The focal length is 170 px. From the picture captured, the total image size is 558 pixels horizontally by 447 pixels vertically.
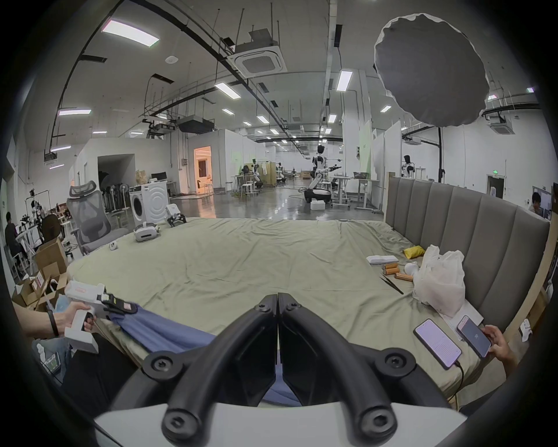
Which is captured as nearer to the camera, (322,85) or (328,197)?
(328,197)

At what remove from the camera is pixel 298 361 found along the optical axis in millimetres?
69

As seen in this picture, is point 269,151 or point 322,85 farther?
point 269,151

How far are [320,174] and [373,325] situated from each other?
4196 mm

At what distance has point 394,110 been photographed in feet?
16.568

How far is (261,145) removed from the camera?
278.28 inches

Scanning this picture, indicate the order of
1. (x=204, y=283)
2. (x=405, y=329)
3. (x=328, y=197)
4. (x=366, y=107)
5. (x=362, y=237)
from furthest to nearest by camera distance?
(x=366, y=107) > (x=328, y=197) > (x=362, y=237) > (x=204, y=283) > (x=405, y=329)

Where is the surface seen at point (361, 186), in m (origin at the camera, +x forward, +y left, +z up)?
(4.485, -2.455, 1.107)

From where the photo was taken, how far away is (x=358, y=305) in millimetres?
407

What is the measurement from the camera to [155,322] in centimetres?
31.9

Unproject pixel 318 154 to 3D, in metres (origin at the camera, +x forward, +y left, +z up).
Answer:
(4.057, -1.056, 1.835)

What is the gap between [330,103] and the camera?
219.91 inches

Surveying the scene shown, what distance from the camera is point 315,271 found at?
59.4 centimetres

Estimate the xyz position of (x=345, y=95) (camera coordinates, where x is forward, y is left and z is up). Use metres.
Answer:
(4.713, -2.516, 4.911)

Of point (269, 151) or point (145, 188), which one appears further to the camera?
point (269, 151)

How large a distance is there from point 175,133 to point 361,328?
8.962 m

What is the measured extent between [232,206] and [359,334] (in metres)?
4.378

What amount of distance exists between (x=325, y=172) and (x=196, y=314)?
425.7cm

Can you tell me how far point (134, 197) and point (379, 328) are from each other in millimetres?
3496

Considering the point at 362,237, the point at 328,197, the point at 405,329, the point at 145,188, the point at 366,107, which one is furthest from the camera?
the point at 366,107

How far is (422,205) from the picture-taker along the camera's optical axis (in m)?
0.628

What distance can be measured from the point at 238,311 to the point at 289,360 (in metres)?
0.391

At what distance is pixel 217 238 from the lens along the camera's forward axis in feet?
3.021
